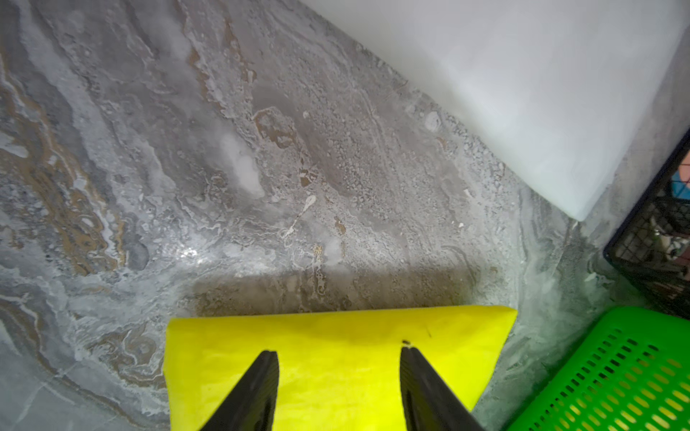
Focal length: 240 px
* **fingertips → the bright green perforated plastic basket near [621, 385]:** 27.0 cm
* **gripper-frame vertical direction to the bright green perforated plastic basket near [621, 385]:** down
